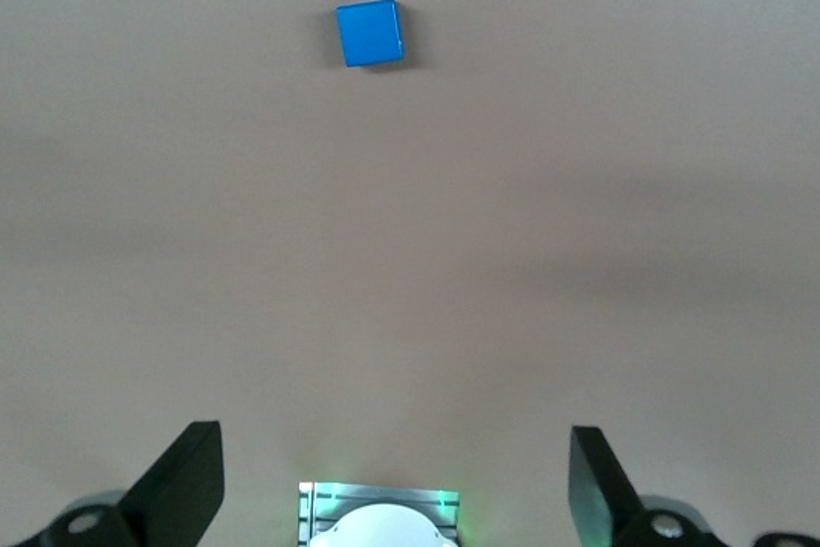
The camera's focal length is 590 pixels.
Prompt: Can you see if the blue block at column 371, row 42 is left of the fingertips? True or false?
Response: true

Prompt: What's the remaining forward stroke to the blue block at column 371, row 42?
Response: approx. 36.0 centimetres

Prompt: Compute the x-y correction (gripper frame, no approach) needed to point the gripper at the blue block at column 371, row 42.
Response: 4.5 centimetres to the left, 17.4 centimetres up

